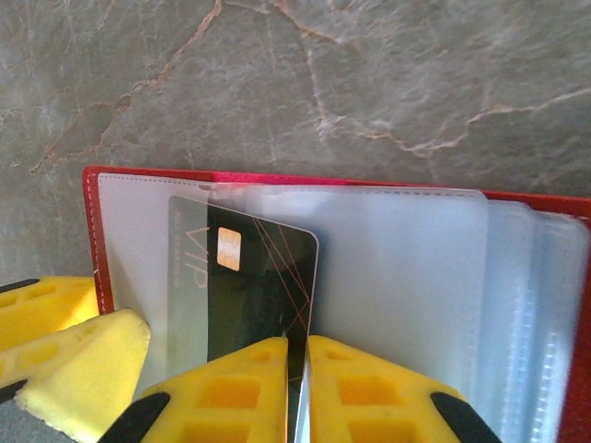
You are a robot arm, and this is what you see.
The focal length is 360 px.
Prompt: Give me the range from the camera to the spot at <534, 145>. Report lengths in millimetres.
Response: 68 millimetres

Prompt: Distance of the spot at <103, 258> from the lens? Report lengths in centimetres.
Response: 13.3 centimetres

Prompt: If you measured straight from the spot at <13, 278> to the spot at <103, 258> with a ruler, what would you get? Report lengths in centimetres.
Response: 13.3 centimetres

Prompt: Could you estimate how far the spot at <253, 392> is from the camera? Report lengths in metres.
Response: 0.070 metres

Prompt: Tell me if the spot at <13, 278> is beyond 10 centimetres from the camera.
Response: yep

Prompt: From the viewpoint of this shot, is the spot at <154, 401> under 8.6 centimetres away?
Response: yep

